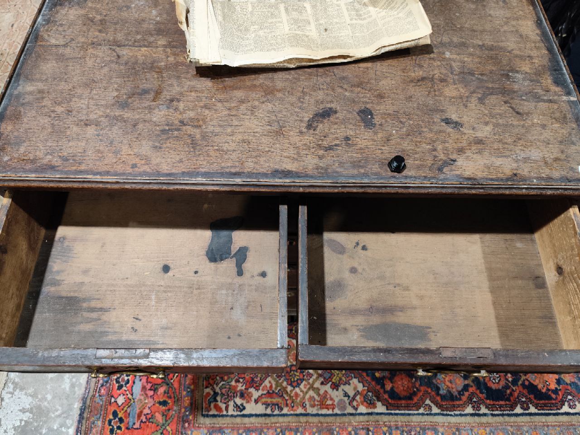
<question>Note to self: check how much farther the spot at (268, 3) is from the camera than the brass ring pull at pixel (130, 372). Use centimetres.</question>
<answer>12.0</answer>
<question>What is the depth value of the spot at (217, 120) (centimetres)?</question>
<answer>72.6</answer>
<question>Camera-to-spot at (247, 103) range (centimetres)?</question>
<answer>74.4</answer>
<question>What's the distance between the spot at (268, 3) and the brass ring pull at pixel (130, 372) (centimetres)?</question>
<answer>63.5</answer>
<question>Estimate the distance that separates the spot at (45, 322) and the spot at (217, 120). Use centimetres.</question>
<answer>41.3</answer>
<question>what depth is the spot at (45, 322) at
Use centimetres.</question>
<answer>76.0</answer>
